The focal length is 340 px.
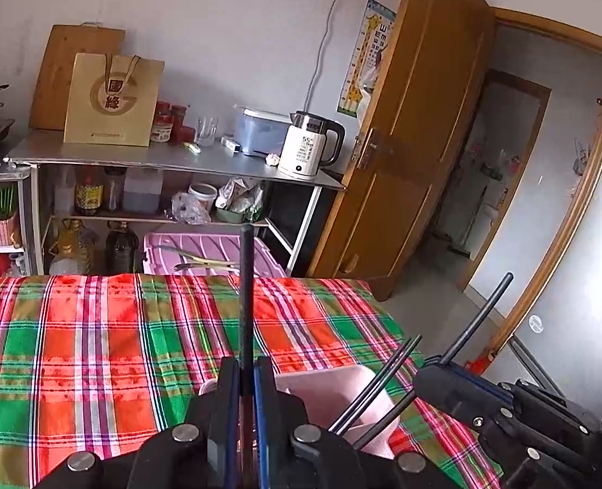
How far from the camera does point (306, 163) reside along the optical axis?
120.1 centimetres

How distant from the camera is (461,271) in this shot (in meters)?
3.286

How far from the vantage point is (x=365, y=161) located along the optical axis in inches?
53.03

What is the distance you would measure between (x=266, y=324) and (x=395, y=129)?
115.0 centimetres

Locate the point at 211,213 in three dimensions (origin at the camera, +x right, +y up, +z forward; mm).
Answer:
(-398, 143, 1480)

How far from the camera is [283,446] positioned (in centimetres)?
7.1

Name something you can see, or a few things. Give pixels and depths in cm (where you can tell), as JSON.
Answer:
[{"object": "upright black chopstick", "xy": [246, 296]}, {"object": "purple bin", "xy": [209, 252], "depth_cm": 132.7}, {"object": "plaid tablecloth", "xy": [60, 362], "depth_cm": 29.3}, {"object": "kettle", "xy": [310, 142], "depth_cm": 116.8}, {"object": "pink utensil holder", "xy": [335, 388], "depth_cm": 26.8}, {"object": "wooden door", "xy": [411, 115], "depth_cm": 135.9}]

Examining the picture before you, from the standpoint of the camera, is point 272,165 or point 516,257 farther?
point 516,257

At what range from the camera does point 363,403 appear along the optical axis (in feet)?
0.674

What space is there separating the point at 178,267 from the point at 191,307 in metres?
0.772

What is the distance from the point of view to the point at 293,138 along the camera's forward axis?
1179 mm

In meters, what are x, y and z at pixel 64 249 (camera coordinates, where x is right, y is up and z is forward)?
(-0.947, 0.003, 1.121)

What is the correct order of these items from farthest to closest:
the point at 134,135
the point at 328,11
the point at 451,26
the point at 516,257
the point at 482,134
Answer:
the point at 482,134 → the point at 516,257 → the point at 328,11 → the point at 451,26 → the point at 134,135

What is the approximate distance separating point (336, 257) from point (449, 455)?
123.7 centimetres

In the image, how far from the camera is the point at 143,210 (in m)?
1.292

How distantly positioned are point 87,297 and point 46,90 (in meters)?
1.087

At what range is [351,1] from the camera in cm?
136.5

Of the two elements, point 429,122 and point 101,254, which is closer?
point 101,254
